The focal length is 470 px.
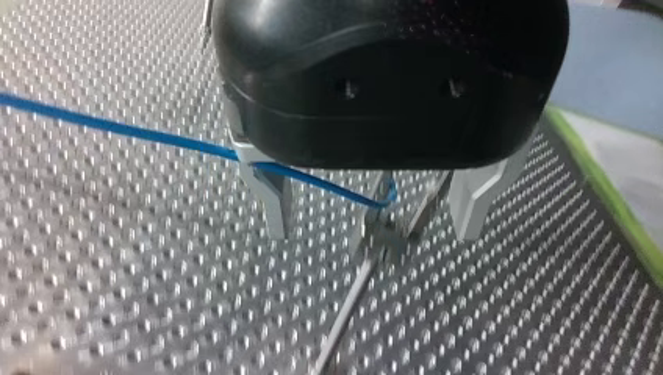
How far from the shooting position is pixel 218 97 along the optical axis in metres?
0.522

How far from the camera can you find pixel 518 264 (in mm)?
456

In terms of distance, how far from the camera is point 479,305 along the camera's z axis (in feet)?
1.307

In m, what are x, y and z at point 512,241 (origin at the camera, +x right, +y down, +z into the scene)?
(0.179, 0.044, 0.483)

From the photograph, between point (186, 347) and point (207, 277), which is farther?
point (207, 277)

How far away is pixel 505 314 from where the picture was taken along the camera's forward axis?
0.400 meters

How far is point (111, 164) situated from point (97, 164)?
0.010 metres

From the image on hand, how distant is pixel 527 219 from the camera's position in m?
0.528

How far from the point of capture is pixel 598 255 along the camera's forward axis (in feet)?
1.689

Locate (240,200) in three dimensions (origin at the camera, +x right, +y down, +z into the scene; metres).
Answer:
(-0.081, 0.002, 0.401)

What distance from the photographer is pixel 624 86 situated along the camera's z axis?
40.49 inches

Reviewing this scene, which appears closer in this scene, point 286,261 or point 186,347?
point 186,347

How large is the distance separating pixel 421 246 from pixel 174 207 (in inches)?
8.47

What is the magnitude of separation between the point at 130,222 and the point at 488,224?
1.123ft

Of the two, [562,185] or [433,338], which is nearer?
[433,338]

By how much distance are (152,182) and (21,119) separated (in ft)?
0.403

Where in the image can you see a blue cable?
(118, 124)

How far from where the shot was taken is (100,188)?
0.364 metres
